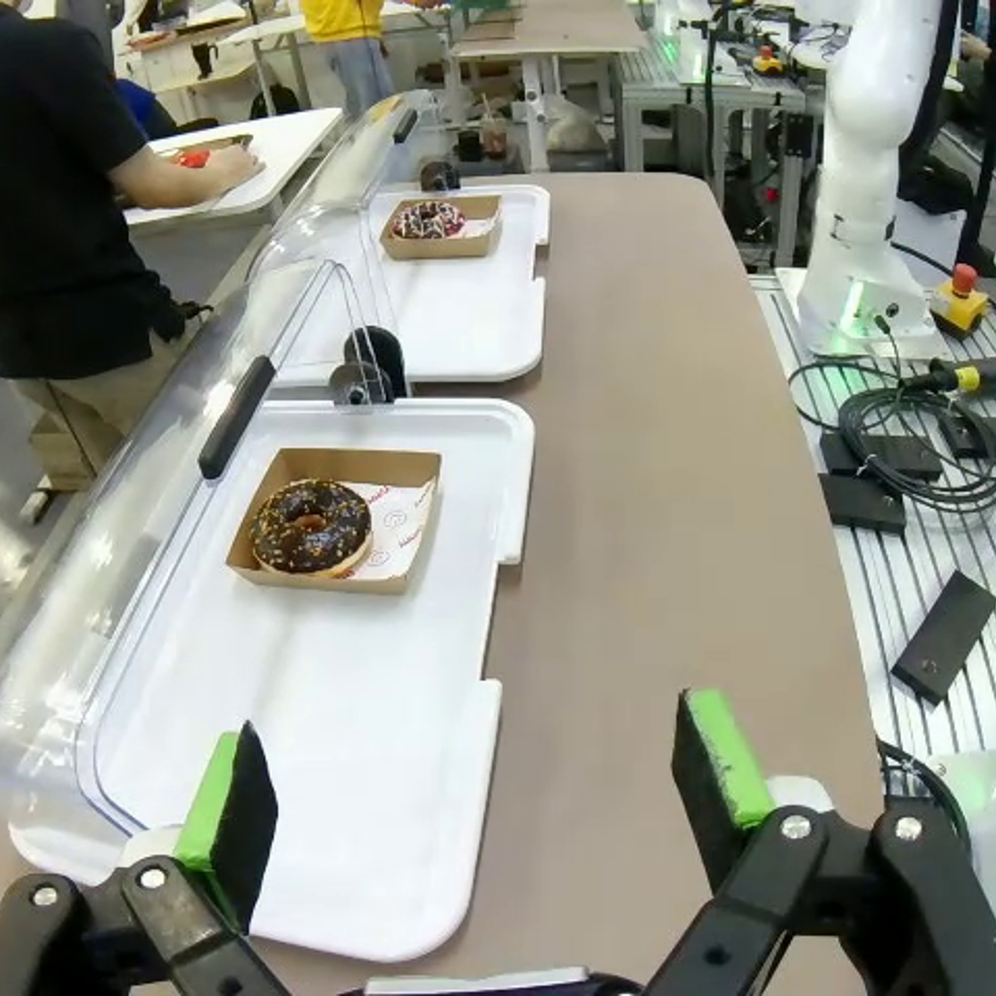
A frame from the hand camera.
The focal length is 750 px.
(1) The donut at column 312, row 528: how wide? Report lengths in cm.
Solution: 8.9
